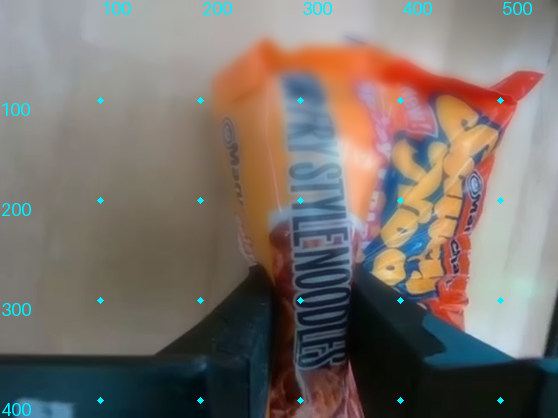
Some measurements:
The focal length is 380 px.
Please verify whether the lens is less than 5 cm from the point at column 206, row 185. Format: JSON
{"value": false}

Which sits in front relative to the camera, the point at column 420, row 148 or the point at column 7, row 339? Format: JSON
{"value": "point at column 7, row 339"}

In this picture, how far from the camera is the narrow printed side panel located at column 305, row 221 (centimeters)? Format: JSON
{"value_cm": 8.4}

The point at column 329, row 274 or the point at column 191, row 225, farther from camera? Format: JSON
{"value": "point at column 191, row 225"}

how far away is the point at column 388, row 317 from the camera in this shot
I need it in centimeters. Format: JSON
{"value_cm": 7.3}

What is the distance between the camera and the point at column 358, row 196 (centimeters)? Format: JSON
{"value_cm": 9.2}

